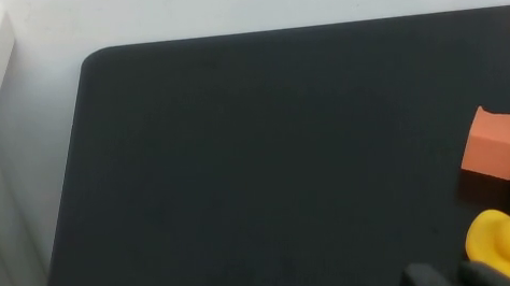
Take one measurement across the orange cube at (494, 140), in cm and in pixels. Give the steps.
True size ≈ 5.1 cm
Edges: (486, 175), (501, 114)
Apparent size = √((501 − 486)² + (175 − 114)²) = 63 px
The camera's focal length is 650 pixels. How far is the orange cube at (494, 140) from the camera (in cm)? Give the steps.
Distance = focal length × true size ÷ apparent size = 650 × 5.1 ÷ 63 = 52.6 cm
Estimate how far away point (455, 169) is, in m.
0.550
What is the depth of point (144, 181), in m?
0.578
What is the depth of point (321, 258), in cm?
49.2
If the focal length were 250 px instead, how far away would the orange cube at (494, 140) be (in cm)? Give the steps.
Distance = focal length × true size ÷ apparent size = 250 × 5.1 ÷ 63 = 20.2 cm
